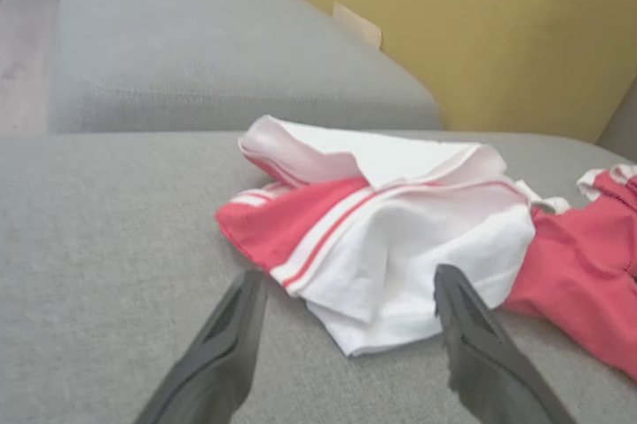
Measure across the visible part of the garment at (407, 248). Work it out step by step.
Physical span: about 15.3 cm
Opposite edges: (218, 224), (521, 263)
Span in pixels = sqrt((521 - 218)^2 + (263 - 224)^2) = 305 px
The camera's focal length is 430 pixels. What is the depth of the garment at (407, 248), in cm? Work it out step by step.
Distance from the camera = focal length * physical span / span in pixels = 430 * 15.3 / 305 = 21.6 cm
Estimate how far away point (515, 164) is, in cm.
43.3
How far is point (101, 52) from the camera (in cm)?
52.7
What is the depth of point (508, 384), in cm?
7.1
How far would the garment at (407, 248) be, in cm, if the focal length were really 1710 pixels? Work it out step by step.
Distance from the camera = focal length * physical span / span in pixels = 1710 * 15.3 / 305 = 85.8 cm
